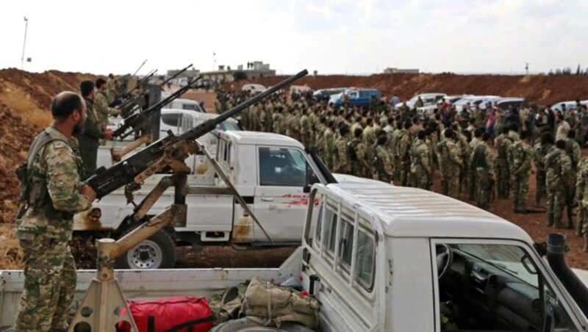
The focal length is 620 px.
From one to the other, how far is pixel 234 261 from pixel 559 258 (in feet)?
20.2

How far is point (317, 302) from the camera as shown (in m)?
4.22

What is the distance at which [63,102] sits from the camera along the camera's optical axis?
398 centimetres

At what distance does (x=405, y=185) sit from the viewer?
47.1 ft

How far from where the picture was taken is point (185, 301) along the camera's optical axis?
4.27 m

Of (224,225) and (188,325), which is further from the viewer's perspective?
(224,225)

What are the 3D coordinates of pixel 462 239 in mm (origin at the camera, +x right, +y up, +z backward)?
(923, -404, -3373)

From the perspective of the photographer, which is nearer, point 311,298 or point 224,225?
point 311,298

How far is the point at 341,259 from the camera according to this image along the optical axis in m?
4.00

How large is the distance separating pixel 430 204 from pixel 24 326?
268cm

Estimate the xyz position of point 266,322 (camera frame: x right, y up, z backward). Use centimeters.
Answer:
(-18, -101, -399)

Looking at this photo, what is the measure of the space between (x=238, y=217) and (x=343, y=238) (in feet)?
12.8

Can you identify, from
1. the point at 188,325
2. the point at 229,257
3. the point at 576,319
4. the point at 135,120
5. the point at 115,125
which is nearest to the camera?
the point at 576,319

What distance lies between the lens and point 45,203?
4000 millimetres

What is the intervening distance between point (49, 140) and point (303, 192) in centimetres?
444

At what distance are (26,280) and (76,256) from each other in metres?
4.76

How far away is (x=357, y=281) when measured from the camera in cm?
367

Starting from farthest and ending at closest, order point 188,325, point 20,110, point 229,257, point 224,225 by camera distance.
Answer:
point 20,110
point 229,257
point 224,225
point 188,325

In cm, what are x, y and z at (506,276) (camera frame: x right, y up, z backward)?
(144, -75, -418)

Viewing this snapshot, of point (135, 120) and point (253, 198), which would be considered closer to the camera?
point (253, 198)

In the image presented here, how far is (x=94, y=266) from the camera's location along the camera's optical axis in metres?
8.20

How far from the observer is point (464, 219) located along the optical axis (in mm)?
3449

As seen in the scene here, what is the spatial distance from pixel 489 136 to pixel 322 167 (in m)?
6.08
